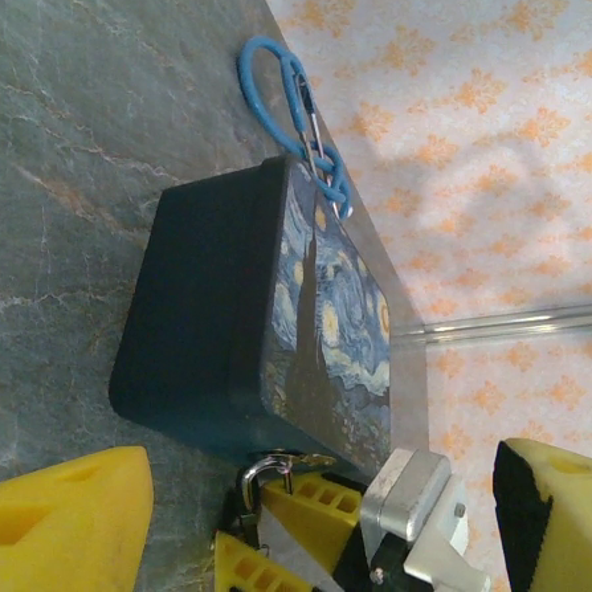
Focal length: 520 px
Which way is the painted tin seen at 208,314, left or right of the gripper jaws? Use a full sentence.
To bring the tool in line with the painted tin seen at 208,314, nudge it left.

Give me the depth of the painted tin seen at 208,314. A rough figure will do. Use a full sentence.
Seen from the camera, the painted tin seen at 208,314 lies at a depth of 22 centimeters.

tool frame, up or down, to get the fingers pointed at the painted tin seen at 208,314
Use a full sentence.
For pointing at the painted tin seen at 208,314, the required vertical shift in the tool frame is down.

